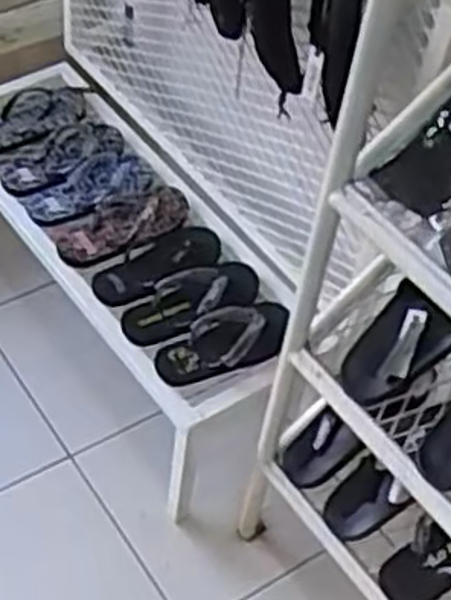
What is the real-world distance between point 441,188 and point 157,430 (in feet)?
3.023

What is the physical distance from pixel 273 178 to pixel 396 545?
2.123 ft

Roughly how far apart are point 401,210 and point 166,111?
2.848 ft

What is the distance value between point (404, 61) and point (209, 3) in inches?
17.15

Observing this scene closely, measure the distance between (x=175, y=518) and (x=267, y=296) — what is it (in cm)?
43.0

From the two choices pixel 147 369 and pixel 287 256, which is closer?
pixel 147 369

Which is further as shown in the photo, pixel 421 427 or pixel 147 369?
pixel 147 369

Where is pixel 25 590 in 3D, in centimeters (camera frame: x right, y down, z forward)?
(-34.5, 50.0, 157.4)

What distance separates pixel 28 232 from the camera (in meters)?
1.722

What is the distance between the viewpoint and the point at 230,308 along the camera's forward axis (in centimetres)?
157.7

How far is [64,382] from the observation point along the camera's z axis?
184.9 cm

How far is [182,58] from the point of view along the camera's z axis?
5.598 feet

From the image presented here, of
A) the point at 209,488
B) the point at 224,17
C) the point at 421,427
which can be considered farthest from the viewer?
the point at 209,488

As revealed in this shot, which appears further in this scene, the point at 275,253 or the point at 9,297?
the point at 9,297

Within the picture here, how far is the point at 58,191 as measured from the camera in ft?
5.737

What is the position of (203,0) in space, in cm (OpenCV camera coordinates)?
(-3.7, -48.0, 156.2)

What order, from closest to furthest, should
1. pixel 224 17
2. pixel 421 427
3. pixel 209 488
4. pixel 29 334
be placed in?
pixel 421 427 → pixel 224 17 → pixel 209 488 → pixel 29 334

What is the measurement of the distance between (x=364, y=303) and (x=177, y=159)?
27.98 inches

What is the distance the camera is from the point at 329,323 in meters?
1.276

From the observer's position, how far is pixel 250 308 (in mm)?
1575

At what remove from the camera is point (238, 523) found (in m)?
1.647

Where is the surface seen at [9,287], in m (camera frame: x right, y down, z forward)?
(-0.456, -0.028, 1.979)

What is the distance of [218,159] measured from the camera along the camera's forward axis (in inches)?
68.41
